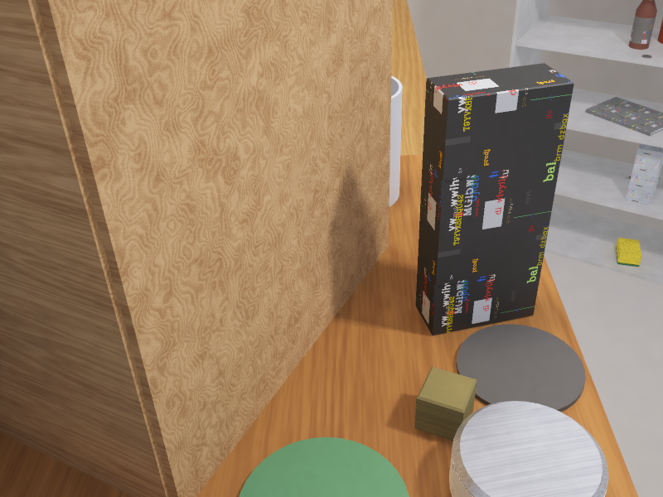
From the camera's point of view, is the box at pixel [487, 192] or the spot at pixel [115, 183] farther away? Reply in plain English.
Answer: The box at pixel [487, 192].
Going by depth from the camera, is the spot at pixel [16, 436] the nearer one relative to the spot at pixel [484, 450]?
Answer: no
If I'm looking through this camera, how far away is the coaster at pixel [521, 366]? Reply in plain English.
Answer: I'd estimate 482 millimetres.
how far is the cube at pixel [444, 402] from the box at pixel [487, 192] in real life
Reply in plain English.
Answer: Around 140 millimetres.
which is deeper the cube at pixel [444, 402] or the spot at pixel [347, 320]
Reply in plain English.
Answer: It would be the spot at pixel [347, 320].
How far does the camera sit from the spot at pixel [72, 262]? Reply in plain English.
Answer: The depth is 305 millimetres.
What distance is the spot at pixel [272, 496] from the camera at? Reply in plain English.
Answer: The depth is 402 millimetres.
